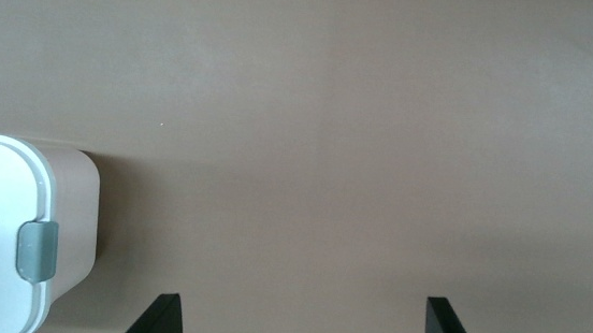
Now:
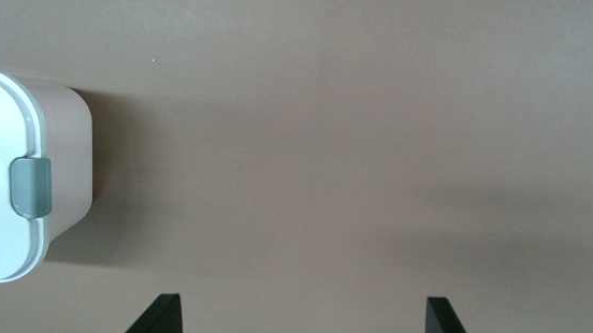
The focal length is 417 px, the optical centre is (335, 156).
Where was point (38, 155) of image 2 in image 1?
[47, 219]
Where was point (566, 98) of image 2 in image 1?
[559, 157]
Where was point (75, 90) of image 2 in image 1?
[86, 153]
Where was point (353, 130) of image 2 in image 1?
[354, 190]
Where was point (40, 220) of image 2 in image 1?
[43, 284]
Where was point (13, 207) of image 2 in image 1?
[18, 271]
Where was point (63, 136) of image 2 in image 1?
[72, 199]
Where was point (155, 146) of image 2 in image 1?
[159, 207]
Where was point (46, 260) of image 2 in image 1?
[46, 324]
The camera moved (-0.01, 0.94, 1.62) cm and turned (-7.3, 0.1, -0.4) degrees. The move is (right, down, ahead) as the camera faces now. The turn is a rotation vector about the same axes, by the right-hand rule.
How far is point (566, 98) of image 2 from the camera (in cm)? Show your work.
In image 1: (559, 157)
Lens distortion: small
Without the rotation = (559, 157) rotated by (7.3, -0.1, 0.4) degrees = (560, 105)
Disparity in y = 105 - 98 = 7 px, too small to triangulate
Depth by eye ≈ 55.4 cm
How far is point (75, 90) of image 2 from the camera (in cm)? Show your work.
In image 1: (86, 153)
Lens distortion: small
Without the rotation = (86, 153) rotated by (7.3, -0.1, 0.4) degrees = (83, 98)
Disparity in x = 83 - 75 = 8 px, too small to triangulate
Depth by eye ≈ 56.3 cm
